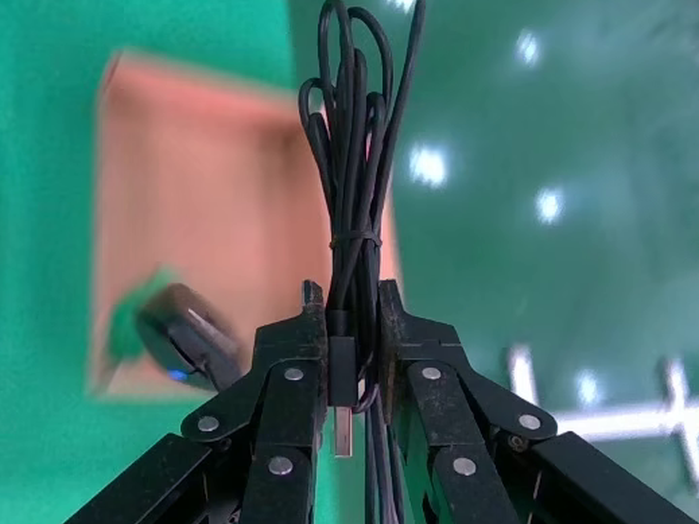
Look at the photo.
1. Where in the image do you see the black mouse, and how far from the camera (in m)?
(189, 337), 0.40 m
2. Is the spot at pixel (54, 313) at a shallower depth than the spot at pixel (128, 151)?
yes
